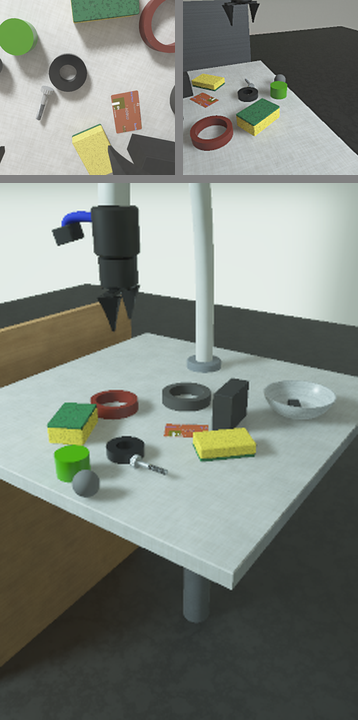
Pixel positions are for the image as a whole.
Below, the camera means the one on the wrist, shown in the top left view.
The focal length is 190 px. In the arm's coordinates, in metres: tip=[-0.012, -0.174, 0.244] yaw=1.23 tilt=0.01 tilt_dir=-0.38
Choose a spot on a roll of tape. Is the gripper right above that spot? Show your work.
Roll of tape: at (63, 82)
Spot straight below the gripper: (65, 75)
Offset right in the picture: about -0.004 m
Offset up in the picture: about -0.009 m
Picture right, in the arm's axes = (cos(yaw), sin(yaw)) = (cos(1.23), sin(1.23)) = (0.334, 0.942)
Picture up, in the arm's axes = (-sin(yaw), cos(yaw)) = (-0.942, 0.334)
Move = offset right * picture right + offset up * picture up = -0.004 * (0.334, 0.942) + (-0.009) * (-0.942, 0.334) = (0.007, -0.007) m
Goal = tip + move = (-0.012, -0.174) + (0.007, -0.007) = (-0.005, -0.181) m
Distance to move = sqrt(0.007^2 + (-0.007)^2) = 0.010 m
Lined up (within 0.02 m)? 0.010 < 0.02, so yes
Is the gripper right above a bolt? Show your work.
Bolt: at (43, 100)
Spot straight below the gripper: (65, 75)
Offset right in the picture: about -0.041 m
Offset up in the picture: about -0.044 m
Picture right, in the arm's axes = (cos(yaw), sin(yaw)) = (cos(1.23), sin(1.23)) = (0.334, 0.942)
Picture up, in the arm's axes = (-sin(yaw), cos(yaw)) = (-0.942, 0.334)
Move = offset right * picture right + offset up * picture up = -0.041 * (0.334, 0.942) + (-0.044) * (-0.942, 0.334) = (0.028, -0.053) m
Goal = tip + move = (-0.012, -0.174) + (0.028, -0.053) = (0.016, -0.227) m
Distance to move = sqrt(0.028^2 + (-0.053)^2) = 0.060 m
Lined up (within 0.02 m)? 0.060 >= 0.02, so no
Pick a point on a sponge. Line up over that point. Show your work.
Sponge: at (93, 150)
Spot straight below the gripper: (65, 75)
Offset right in the picture: about 0.054 m
Offset up in the picture: about -0.146 m
Picture right, in the arm's axes = (cos(yaw), sin(yaw)) = (cos(1.23), sin(1.23)) = (0.334, 0.942)
Picture up, in the arm's axes = (-sin(yaw), cos(yaw)) = (-0.942, 0.334)
Move = offset right * picture right + offset up * picture up = 0.054 * (0.334, 0.942) + (-0.146) * (-0.942, 0.334) = (0.156, 0.002) m
Goal = tip + move = (-0.012, -0.174) + (0.156, 0.002) = (0.144, -0.172) m
Distance to move = sqrt(0.156^2 + 0.002^2) = 0.156 m
Already lined up (within 0.02 m)? 0.156 >= 0.02, so no
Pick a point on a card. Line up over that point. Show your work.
Card: at (126, 111)
Spot straight below the gripper: (65, 75)
Offset right in the picture: about 0.121 m
Offset up in the picture: about -0.076 m
Picture right, in the arm's axes = (cos(yaw), sin(yaw)) = (cos(1.23), sin(1.23)) = (0.334, 0.942)
Picture up, in the arm's axes = (-sin(yaw), cos(yaw)) = (-0.942, 0.334)
Move = offset right * picture right + offset up * picture up = 0.121 * (0.334, 0.942) + (-0.076) * (-0.942, 0.334) = (0.112, 0.089) m
Goal = tip + move = (-0.012, -0.174) + (0.112, 0.089) = (0.100, -0.085) m
Distance to move = sqrt(0.112^2 + 0.089^2) = 0.143 m
Already lined up (within 0.02 m)? 0.143 >= 0.02, so no
